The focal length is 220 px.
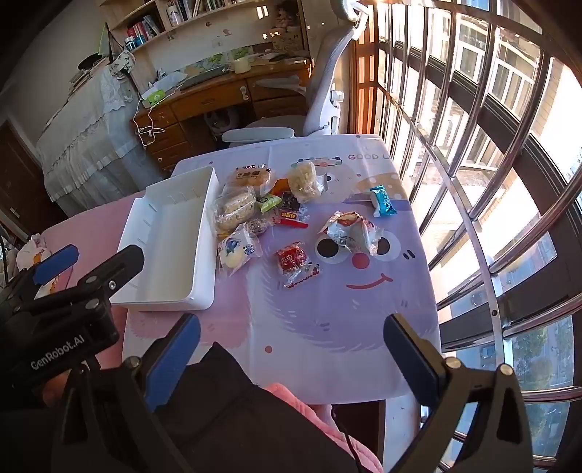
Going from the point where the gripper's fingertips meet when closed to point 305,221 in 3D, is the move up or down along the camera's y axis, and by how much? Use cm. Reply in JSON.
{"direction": "up", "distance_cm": 9.7}

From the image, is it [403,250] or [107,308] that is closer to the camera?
[107,308]

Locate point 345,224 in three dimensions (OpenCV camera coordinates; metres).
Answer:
(0.090, -0.044, 0.370)

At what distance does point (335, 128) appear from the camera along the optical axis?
803mm

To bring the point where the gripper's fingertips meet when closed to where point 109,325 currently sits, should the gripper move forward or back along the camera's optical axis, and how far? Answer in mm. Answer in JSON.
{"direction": "back", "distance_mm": 65}

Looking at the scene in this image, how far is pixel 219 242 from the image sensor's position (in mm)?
453

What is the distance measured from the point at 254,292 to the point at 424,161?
1.821 feet

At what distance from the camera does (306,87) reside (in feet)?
2.840

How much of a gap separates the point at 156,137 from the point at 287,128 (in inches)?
43.22

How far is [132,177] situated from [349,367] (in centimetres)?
177.7

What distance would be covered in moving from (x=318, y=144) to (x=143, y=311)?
24.40 inches

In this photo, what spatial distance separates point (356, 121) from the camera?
34.54 inches

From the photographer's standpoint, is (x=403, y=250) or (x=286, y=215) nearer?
(x=403, y=250)

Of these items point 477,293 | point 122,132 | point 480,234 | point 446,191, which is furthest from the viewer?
point 122,132

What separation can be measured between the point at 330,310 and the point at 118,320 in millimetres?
525

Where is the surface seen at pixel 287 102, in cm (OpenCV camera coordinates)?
(-2.4, -82.0, 103.2)

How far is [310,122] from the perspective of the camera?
65.2 cm

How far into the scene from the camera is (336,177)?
0.500 m

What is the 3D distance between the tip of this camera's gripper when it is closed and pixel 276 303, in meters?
0.260

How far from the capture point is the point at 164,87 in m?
1.021

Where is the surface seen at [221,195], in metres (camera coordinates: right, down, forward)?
(-0.152, -0.119, 0.451)

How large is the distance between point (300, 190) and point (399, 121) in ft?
1.629

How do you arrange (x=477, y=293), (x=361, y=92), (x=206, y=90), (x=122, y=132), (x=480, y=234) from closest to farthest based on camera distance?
(x=480, y=234) → (x=477, y=293) → (x=361, y=92) → (x=206, y=90) → (x=122, y=132)

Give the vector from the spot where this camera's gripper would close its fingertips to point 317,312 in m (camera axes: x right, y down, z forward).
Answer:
(0.041, 0.067, 0.234)

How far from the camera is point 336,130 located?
0.817 m

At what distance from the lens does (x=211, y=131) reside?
148.5 cm

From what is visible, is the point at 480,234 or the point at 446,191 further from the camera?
the point at 446,191
